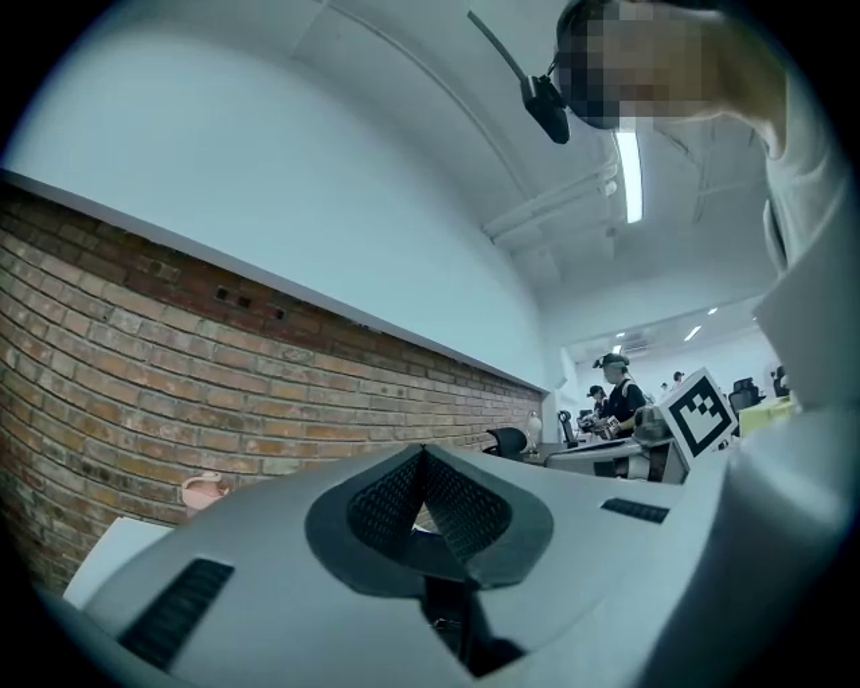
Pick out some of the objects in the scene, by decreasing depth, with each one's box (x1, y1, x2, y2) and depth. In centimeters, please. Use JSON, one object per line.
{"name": "white vase", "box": [525, 411, 543, 452], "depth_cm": 171.2}
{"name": "black office chair", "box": [484, 427, 528, 460], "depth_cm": 103.8}

